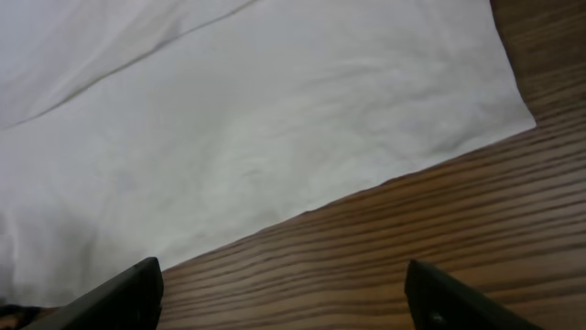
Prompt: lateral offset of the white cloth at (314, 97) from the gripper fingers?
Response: Right: 15 mm

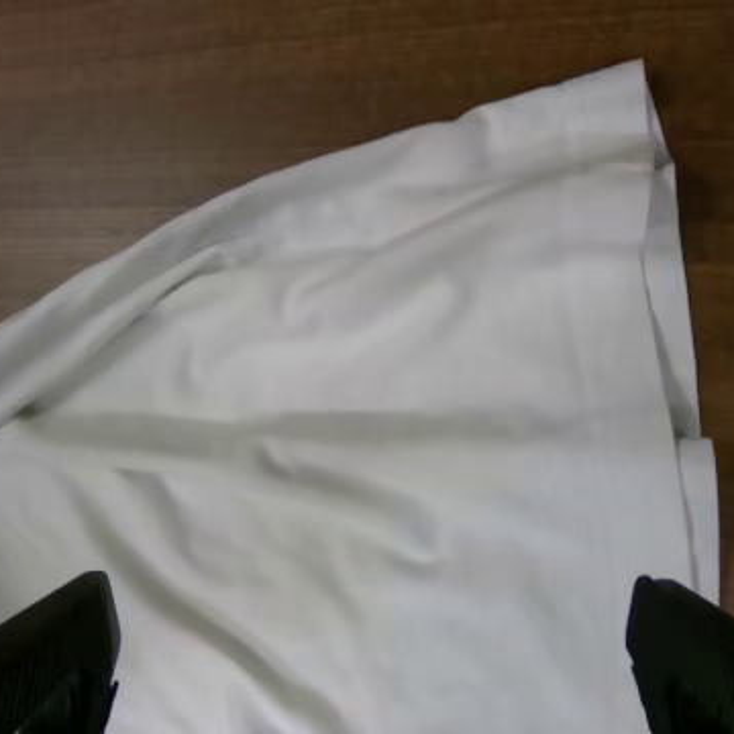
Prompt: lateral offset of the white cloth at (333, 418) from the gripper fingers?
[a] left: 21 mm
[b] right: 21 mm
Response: [a] left: 21 mm

